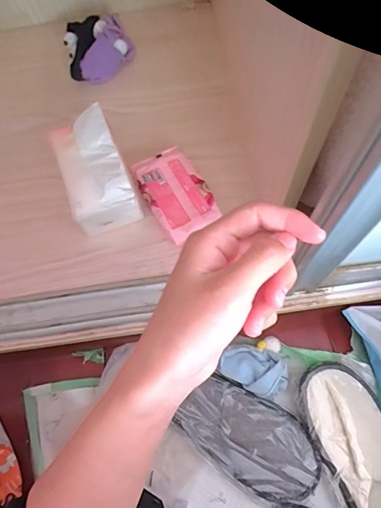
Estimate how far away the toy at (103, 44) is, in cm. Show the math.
Edge pixels: (64, 44), (133, 44)
True size: about 12.6 cm
Size in the image = 133 - 64 = 69 px
Focal length: about 370 px
Distance from the camera = focal length * true size / size in the image = 370 * 12.6 / 69 = 67.6 cm
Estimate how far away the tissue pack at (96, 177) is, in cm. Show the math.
Edge pixels: (83, 111), (131, 223)
True size: about 18.1 cm
Size in the image = sqrt((131 - 83)^2 + (223 - 111)^2) = 122 px
Distance from the camera = focal length * true size / size in the image = 370 * 18.1 / 122 = 54.9 cm
